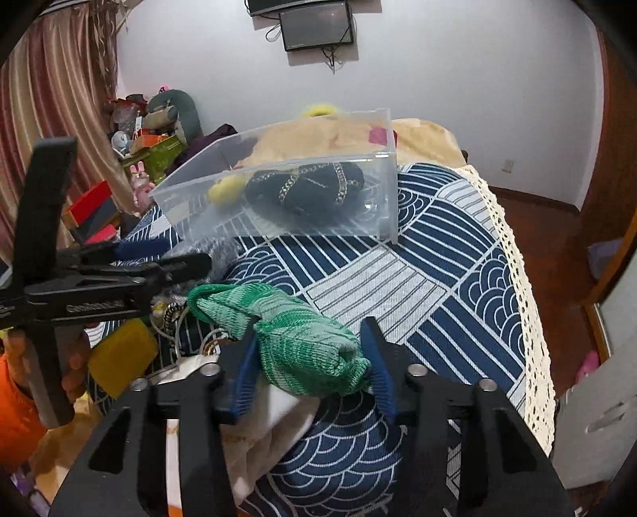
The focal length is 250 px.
Depth estimate for pixel (395, 84), please. Tell me briefly. 106.9 cm.
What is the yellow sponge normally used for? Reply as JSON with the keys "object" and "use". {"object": "yellow sponge", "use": "wiping and scrubbing surfaces or dishes"}
Depth of pixel (362, 210) from the viewer? Tell me briefly. 17.5 cm.
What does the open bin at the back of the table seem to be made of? It seems to be made of clear plastic.
Out of pixel (378, 335) and the yellow sponge at (122, 358), which is closer in? Tell me briefly. pixel (378, 335)
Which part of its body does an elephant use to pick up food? Its trunk
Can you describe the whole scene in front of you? A table covered with a blue and white patterned cloth with a lace edge holds a see-through bin with several items in it, and a bunched-up green fabric lies closer to your gripper. Someone with an orange sleeve is at the left beside another black gripper. Behind the table are a pale wall, striped curtains and a pile of assorted things in the corner.
How far off is the green knit cloth at (294, 338) from whoever took this picture? Tell me briefly. Depth: 9.5 cm.
